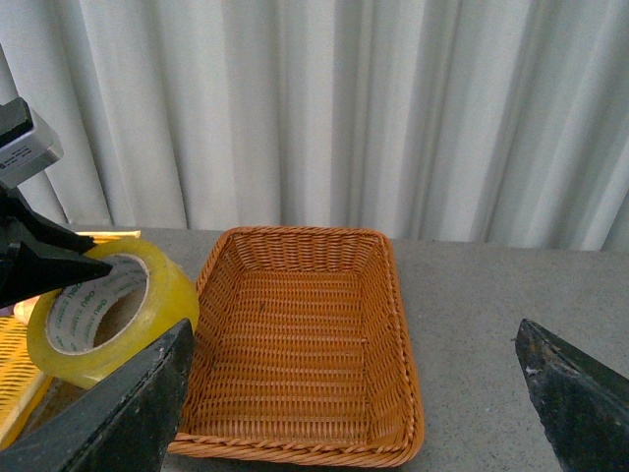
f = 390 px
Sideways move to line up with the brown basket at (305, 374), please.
Left 1.9 centimetres.
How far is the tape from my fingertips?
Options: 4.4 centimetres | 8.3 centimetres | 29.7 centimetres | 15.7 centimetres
29.7 centimetres
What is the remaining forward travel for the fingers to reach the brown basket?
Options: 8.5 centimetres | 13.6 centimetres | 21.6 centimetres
21.6 centimetres
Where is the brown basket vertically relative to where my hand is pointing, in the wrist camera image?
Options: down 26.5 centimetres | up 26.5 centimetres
down 26.5 centimetres
